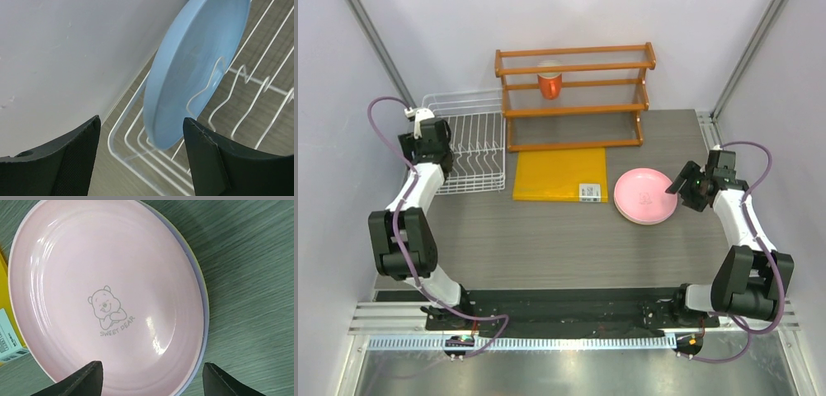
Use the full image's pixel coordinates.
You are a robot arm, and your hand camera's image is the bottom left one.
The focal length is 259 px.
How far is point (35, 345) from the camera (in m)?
0.274
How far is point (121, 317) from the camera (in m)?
0.243
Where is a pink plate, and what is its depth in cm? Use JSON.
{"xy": [103, 303], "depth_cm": 24.5}
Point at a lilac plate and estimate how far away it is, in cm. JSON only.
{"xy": [200, 319], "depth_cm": 19.4}
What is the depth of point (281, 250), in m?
0.191
